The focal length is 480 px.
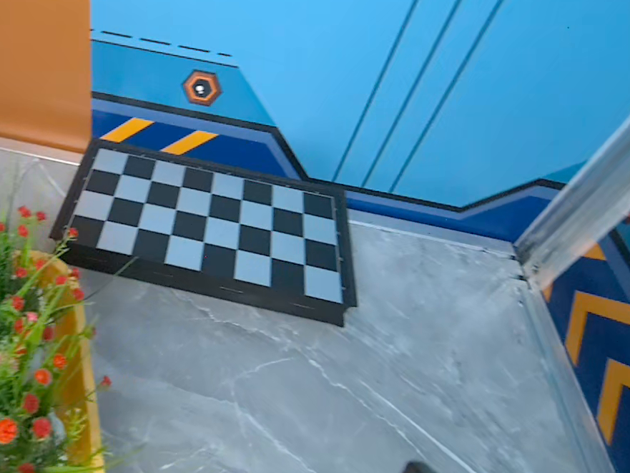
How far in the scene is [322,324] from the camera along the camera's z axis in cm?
53.5

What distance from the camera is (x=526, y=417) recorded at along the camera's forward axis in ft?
1.816

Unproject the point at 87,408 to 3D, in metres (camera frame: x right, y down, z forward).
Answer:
(-0.163, 0.118, 0.322)

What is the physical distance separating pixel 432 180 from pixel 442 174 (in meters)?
0.012

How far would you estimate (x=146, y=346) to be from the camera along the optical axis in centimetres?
44.4

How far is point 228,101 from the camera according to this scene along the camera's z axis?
567mm

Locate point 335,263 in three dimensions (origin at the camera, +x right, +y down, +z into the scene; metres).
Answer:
(0.013, 0.026, 0.543)

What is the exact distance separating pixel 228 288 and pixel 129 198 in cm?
14.4

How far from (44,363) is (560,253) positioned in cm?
63.9

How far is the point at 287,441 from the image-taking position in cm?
44.4

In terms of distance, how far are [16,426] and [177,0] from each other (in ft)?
1.360

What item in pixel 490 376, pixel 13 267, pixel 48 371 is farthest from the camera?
pixel 490 376

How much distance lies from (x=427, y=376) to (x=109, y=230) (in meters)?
0.347

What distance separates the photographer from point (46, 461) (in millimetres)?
224

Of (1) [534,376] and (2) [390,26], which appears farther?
(1) [534,376]

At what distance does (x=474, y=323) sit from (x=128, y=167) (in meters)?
0.414

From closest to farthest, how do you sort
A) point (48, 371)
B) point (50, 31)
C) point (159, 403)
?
point (48, 371)
point (159, 403)
point (50, 31)

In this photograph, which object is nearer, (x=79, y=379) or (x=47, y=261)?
(x=47, y=261)

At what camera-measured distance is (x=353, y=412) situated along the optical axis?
1.594ft

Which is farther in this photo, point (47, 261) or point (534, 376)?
point (534, 376)

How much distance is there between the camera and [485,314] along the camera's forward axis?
624 millimetres

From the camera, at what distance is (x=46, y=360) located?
0.251 metres

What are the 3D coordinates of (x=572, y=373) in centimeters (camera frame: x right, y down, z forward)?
(27.1, 14.3, 68.0)
